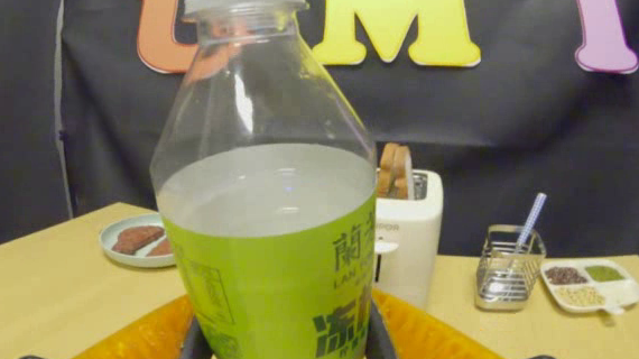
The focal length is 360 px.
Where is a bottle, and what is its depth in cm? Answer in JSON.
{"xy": [265, 174], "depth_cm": 8.5}
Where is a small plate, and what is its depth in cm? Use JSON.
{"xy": [116, 228], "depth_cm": 61.4}
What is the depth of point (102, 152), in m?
0.901
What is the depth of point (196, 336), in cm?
10.7
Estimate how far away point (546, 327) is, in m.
0.314
